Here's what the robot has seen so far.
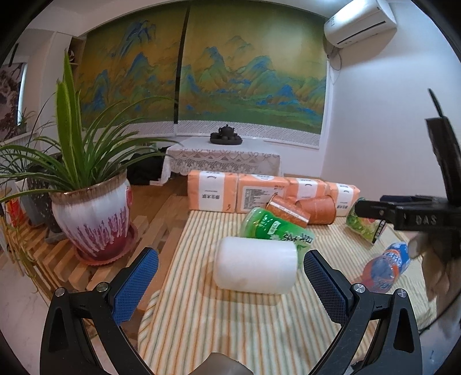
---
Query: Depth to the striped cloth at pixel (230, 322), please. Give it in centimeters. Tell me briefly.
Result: I'd estimate 17.3cm.
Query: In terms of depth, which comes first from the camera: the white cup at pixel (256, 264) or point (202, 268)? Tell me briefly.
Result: Closer: the white cup at pixel (256, 264)
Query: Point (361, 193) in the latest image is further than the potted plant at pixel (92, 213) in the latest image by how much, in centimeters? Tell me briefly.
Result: Roughly 90.6cm.
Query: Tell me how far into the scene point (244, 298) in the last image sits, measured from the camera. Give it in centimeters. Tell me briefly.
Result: 20.7cm.
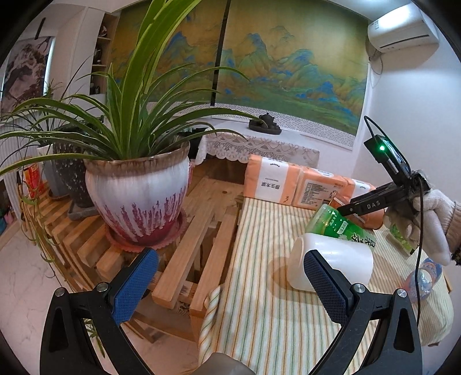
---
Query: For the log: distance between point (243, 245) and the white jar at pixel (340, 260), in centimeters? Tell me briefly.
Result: Straight line: 14.2cm.
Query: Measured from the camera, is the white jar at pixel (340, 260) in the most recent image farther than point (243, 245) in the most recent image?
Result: Nope
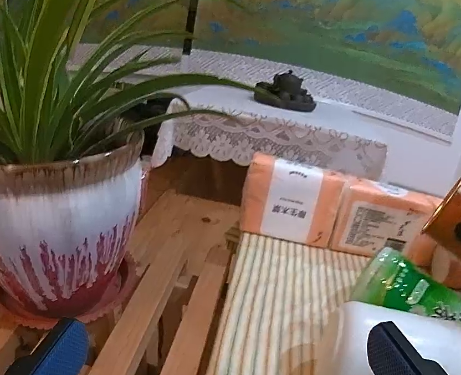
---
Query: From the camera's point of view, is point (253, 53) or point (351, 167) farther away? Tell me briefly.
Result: Point (253, 53) is further.
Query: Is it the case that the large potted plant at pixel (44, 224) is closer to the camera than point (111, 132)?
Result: Yep
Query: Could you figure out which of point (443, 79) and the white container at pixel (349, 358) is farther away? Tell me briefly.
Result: Point (443, 79), it's more distant.
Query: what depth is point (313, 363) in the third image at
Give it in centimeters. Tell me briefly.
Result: It's 23.1cm away.
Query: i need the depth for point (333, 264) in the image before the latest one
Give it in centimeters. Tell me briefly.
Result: That's 15.7cm.
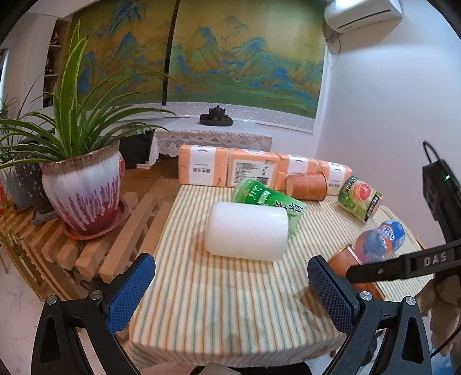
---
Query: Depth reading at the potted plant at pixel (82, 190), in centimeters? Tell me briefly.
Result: Around 19.9cm.
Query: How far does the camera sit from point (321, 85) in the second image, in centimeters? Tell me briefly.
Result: It's roughly 125.5cm from the lens.
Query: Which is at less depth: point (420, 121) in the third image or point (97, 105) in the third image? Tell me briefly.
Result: Point (97, 105) in the third image sits closer.
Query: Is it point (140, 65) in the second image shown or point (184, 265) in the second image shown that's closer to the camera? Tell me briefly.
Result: That would be point (140, 65) in the second image shown.
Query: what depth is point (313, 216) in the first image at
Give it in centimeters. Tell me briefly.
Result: Roughly 35.9cm from the viewpoint.
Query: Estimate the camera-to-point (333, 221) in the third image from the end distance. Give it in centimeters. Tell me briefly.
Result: Roughly 23.7cm from the viewpoint.
